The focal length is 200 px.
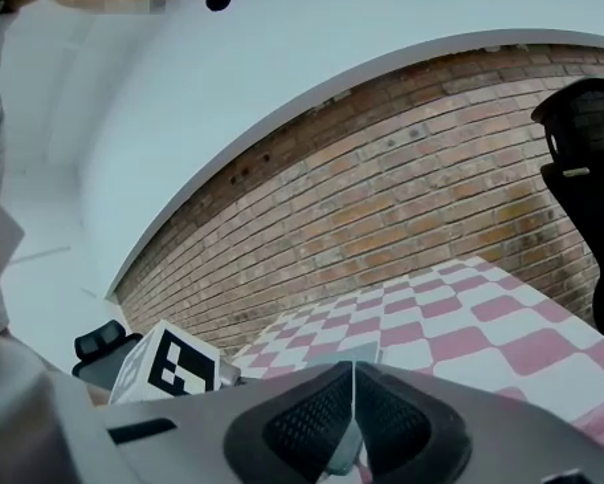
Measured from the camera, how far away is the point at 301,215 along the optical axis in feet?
2.544

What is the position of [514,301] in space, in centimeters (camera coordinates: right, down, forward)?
(35.6, 9.7, 21.0)

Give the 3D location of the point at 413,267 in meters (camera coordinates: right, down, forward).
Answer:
(0.379, 0.083, 0.606)

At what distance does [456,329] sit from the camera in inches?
9.59

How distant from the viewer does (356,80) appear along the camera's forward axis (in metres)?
0.551

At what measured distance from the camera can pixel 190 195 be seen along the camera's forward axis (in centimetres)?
95.8

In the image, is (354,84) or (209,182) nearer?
(354,84)

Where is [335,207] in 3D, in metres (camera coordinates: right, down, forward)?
(0.118, -0.125, 0.710)

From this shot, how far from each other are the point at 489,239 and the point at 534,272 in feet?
0.764

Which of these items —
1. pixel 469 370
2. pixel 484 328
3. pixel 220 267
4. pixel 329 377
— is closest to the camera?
pixel 329 377

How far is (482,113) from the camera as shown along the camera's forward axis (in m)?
0.438

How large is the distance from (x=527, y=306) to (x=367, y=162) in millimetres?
611

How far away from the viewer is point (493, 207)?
462 millimetres

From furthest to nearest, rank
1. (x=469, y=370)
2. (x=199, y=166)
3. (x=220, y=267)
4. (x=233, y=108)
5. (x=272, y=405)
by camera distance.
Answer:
1. (x=220, y=267)
2. (x=199, y=166)
3. (x=233, y=108)
4. (x=469, y=370)
5. (x=272, y=405)

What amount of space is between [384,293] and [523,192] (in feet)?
1.961

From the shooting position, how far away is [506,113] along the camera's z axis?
39.8 centimetres

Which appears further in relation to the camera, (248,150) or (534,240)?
(248,150)

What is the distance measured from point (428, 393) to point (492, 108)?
853mm

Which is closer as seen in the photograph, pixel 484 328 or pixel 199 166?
pixel 484 328

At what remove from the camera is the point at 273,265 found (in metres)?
0.863

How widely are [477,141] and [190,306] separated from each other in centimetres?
164.6

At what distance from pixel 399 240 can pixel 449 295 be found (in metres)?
0.293

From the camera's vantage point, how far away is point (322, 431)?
0.067 m
